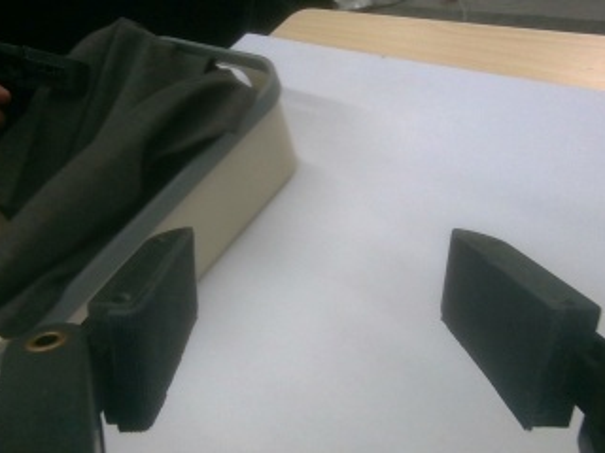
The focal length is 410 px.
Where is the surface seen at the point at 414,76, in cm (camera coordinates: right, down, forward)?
(10.4, -14.0, 38.7)

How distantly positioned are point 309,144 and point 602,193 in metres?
0.22

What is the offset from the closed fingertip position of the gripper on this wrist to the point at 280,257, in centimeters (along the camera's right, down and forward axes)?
(-2.0, 1.7, 19.4)

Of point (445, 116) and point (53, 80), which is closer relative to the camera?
point (53, 80)

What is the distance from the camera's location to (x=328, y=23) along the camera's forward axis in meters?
0.53

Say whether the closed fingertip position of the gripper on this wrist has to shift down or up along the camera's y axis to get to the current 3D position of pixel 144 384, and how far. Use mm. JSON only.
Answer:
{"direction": "down", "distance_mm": 20}

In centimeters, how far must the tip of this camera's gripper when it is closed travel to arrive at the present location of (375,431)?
15.7

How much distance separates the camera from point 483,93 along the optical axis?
35.2 cm

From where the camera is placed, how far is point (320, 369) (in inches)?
9.89

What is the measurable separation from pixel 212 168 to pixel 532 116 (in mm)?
246

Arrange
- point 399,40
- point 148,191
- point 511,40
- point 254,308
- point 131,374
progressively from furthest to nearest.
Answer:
point 399,40, point 511,40, point 254,308, point 148,191, point 131,374

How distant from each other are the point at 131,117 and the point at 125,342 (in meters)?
0.22

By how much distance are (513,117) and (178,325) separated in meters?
0.33

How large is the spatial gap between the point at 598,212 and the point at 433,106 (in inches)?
5.93

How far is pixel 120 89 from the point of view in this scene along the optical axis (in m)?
0.32

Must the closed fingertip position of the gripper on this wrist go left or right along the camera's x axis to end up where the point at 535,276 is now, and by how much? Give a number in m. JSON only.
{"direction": "right", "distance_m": 0.040}

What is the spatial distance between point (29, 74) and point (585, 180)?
38.6 centimetres

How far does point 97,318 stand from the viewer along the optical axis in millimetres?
64

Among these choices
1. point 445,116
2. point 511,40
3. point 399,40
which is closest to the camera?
point 445,116

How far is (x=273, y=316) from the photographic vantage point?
0.919ft

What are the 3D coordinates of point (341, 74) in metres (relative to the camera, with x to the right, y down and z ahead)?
(0.039, -0.154, 0.419)

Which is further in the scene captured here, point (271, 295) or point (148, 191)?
point (271, 295)

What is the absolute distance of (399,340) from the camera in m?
0.25

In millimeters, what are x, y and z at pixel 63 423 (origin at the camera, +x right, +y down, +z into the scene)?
(-29, 24, 47)

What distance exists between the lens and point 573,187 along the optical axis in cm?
27.9

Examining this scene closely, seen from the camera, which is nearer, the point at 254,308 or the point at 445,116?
the point at 254,308

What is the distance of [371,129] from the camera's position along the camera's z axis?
361 millimetres
